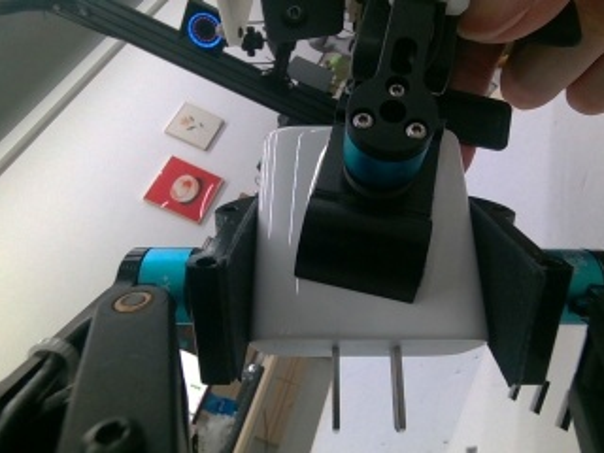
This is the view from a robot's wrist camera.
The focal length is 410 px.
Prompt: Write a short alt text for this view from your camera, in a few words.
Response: Robot gripper holding a white plug-in adapter

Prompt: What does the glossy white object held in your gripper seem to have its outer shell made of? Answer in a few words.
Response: Smooth, shiny plastic

Prompt: How far is the surface at [21, 253] from where the picture was taken? Answer in metres. Just the number.
Response: 3.05

Prompt: Identify the one closer to the camera: the surface at [51, 319] or the surface at [291, 140].
Response: surface at [291, 140]

Prompt: what is distance between the charger near [284, 234] and the surface at [0, 87]
Answer in metres. Just the number.
Response: 4.22

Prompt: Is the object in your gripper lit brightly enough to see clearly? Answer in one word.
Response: Yes

